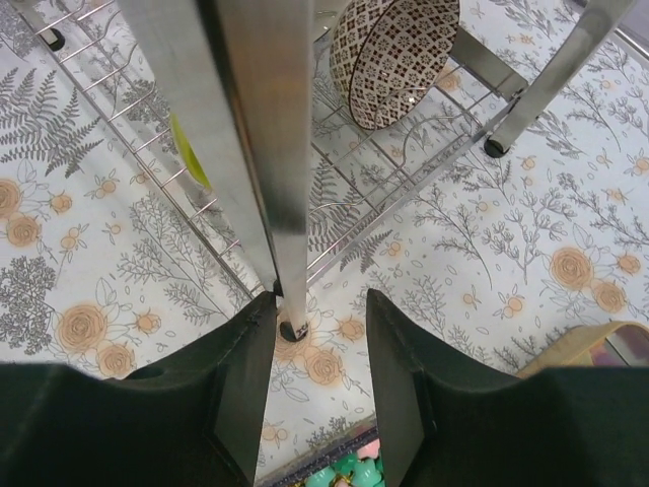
Operator: Assess if point (256,396) is at a larger distance from the camera than point (534,165). (yes/no)
Robot: no
Operator: I want to know how far point (126,276) is from the camera. (in cm)
Robot: 34.4 cm
Operator: Give the depth of point (469,375) relative to the camera. (in cm)
Robot: 7.2 cm
